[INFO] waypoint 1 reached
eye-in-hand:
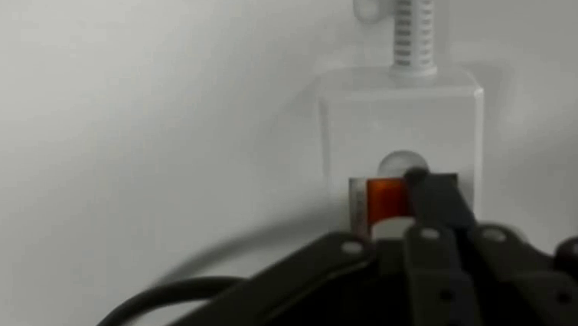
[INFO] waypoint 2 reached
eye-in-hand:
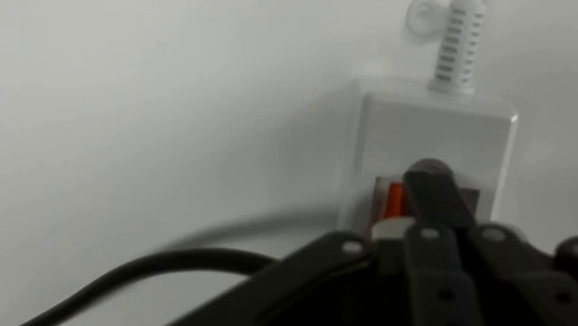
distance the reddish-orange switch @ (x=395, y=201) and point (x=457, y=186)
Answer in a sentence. distance from the reddish-orange switch @ (x=395, y=201) to point (x=457, y=186) is roughly 0.9 inches
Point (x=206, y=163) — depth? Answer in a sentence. The scene depth at point (x=206, y=163) is 8.5 inches.
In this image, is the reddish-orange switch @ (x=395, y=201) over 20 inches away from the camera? No.
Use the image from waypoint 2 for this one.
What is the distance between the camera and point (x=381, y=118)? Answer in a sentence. Seen from the camera, point (x=381, y=118) lies at a depth of 6.6 inches.
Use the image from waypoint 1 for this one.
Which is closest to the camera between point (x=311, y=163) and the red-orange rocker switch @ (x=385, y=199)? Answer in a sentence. In the depth comparison of point (x=311, y=163) and the red-orange rocker switch @ (x=385, y=199), the closer one is the red-orange rocker switch @ (x=385, y=199).
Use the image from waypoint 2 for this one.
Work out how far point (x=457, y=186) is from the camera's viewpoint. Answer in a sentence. Seen from the camera, point (x=457, y=186) lies at a depth of 6.1 inches.
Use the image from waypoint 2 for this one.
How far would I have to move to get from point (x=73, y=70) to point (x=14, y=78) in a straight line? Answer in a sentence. Point (x=73, y=70) and point (x=14, y=78) sit about 0.9 inches from each other.
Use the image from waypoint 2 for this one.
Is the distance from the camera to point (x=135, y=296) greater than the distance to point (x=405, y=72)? Yes.
